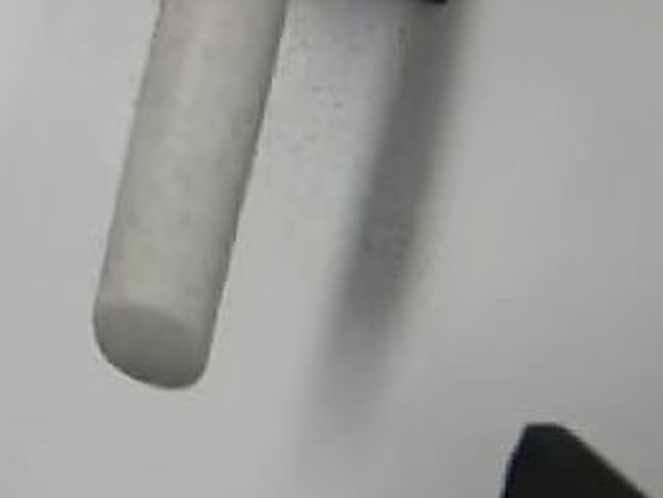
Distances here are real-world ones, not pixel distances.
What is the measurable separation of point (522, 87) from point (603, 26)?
0.082 feet

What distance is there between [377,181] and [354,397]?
0.06 m

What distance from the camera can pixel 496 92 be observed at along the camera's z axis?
0.33m

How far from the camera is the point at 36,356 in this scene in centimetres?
33.4

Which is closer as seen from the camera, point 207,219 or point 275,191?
point 207,219

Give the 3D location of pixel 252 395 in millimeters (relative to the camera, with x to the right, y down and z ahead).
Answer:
(-21, 39, 334)

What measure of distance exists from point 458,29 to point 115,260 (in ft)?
0.55

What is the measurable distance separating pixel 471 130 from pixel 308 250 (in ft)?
0.17

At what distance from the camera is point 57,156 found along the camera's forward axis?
0.33 metres

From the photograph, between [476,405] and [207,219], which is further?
[476,405]

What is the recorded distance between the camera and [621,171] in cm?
32.7

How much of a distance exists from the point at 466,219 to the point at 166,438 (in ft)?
0.33

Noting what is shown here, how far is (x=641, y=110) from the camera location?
0.33 metres

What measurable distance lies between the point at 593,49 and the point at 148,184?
0.18 metres

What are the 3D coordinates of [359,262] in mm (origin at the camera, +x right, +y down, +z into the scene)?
(7, 4, 330)

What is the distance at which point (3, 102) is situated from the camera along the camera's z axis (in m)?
0.33

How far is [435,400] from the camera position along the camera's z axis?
0.33 metres

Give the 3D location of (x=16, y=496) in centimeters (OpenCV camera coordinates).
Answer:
(-8.7, 6.8, 33.7)

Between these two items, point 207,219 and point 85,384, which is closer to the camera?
point 207,219

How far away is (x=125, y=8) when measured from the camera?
32.6cm

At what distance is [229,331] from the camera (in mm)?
332
